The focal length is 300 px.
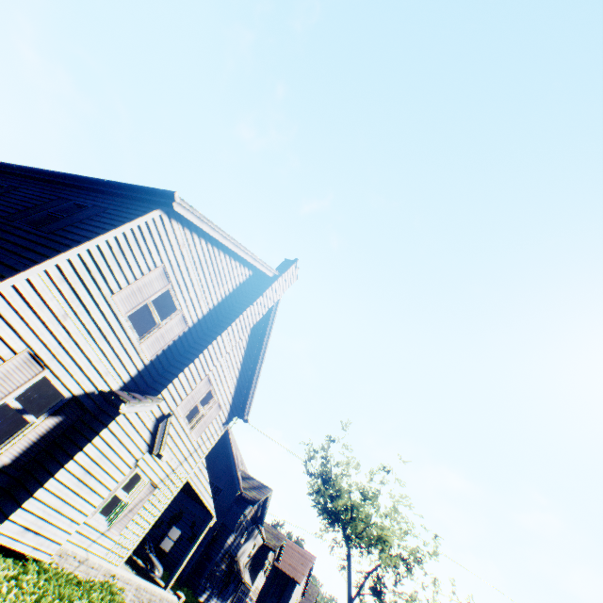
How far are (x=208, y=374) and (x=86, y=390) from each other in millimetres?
4576

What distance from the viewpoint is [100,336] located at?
750 cm

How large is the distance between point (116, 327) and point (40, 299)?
6.10 ft

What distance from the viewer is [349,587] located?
94.4 ft

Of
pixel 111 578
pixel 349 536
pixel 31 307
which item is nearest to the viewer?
pixel 31 307

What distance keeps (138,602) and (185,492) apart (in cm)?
455

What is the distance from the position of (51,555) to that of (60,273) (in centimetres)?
685

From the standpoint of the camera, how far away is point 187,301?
9719mm

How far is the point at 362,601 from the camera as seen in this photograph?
182 ft

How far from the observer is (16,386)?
20.3 ft

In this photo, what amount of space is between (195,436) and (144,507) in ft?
8.73

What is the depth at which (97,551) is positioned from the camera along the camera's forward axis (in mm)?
9273

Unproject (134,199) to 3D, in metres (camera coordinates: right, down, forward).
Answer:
(-4.74, -2.90, 8.55)

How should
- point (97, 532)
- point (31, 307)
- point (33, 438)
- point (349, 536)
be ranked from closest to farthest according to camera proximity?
point (31, 307) → point (33, 438) → point (97, 532) → point (349, 536)

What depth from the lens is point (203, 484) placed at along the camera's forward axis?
1361 centimetres

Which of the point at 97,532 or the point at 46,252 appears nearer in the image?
the point at 46,252

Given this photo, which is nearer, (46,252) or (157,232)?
(46,252)

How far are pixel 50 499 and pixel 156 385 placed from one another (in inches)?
130

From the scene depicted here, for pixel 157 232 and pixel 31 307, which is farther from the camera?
pixel 157 232

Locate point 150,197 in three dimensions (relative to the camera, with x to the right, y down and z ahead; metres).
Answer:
(-4.16, -2.86, 8.29)

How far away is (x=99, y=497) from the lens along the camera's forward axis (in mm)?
8055

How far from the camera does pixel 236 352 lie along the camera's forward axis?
1305 cm

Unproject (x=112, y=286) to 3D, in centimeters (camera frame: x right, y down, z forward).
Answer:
(-466, -36, 743)
